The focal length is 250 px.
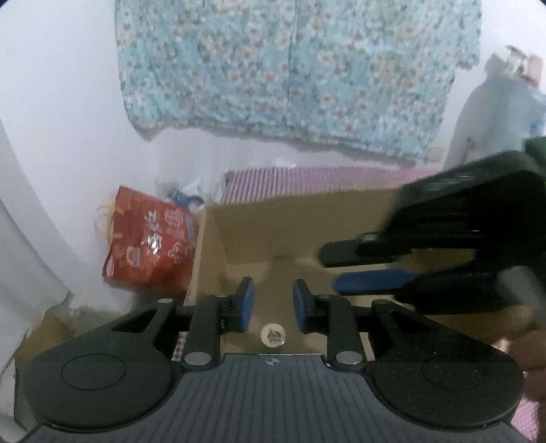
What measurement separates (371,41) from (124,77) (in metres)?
0.851

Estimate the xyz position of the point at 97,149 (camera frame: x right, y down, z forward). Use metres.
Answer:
(-0.552, -0.231, 0.643)

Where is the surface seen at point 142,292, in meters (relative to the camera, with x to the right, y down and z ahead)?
(-0.481, 0.258, 0.832)

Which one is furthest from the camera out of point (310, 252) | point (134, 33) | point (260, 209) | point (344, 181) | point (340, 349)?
point (134, 33)

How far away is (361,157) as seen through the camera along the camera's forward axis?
93.2cm

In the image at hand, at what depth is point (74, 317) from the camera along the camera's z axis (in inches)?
29.57

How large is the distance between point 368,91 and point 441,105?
294 mm

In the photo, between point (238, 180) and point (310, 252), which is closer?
point (310, 252)

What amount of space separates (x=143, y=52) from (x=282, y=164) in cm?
69.4

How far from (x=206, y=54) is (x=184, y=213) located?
0.548 m

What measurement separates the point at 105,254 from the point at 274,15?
933mm

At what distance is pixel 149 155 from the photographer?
3.186ft

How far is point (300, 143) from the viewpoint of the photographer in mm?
925

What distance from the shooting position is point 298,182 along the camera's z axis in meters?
0.495

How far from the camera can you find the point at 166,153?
98.5 cm

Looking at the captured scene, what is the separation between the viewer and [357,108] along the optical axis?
2.570ft

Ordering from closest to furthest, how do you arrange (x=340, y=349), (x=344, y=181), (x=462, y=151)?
1. (x=340, y=349)
2. (x=344, y=181)
3. (x=462, y=151)

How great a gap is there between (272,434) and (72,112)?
0.806m

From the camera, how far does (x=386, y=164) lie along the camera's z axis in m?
0.933

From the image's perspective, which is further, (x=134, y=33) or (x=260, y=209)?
(x=134, y=33)

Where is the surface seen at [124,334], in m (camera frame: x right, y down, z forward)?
(-0.046, 0.035, 0.064)

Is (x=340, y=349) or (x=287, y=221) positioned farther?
(x=287, y=221)

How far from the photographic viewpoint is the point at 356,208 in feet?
0.989
